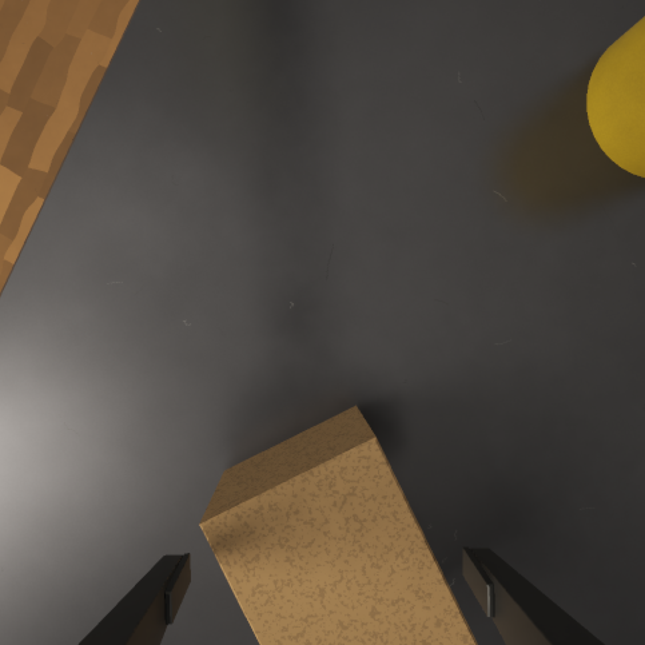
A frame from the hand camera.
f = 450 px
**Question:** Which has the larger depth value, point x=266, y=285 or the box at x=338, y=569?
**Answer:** point x=266, y=285

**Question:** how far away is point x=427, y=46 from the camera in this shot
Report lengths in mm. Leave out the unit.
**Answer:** 197

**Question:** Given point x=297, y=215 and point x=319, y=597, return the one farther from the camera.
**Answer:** point x=297, y=215

